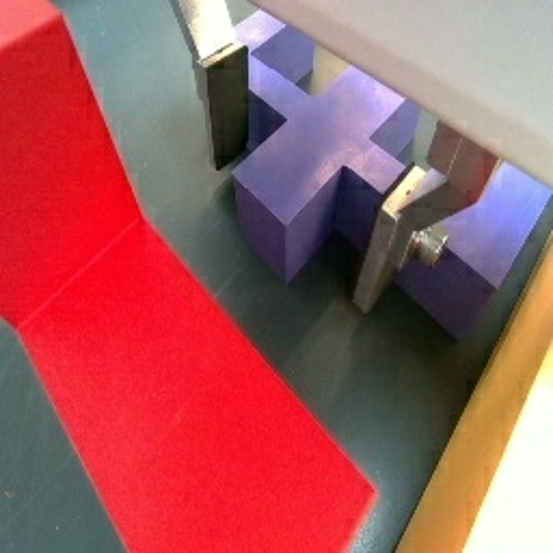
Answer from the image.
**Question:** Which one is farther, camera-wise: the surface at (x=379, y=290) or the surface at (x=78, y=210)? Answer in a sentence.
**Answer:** The surface at (x=379, y=290) sits farther back.

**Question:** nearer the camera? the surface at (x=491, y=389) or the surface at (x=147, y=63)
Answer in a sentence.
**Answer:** The surface at (x=491, y=389) is in front.

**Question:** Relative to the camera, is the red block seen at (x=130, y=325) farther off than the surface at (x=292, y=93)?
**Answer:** No.

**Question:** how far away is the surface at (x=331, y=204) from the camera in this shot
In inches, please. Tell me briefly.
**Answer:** Depth: 5.6 in.

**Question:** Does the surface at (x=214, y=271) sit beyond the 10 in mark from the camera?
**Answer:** No.

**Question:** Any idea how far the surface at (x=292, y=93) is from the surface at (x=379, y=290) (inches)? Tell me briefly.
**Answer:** Around 3.0 in, point to point.

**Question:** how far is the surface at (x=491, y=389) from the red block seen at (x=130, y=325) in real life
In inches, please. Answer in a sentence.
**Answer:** They're about 3.9 in apart.

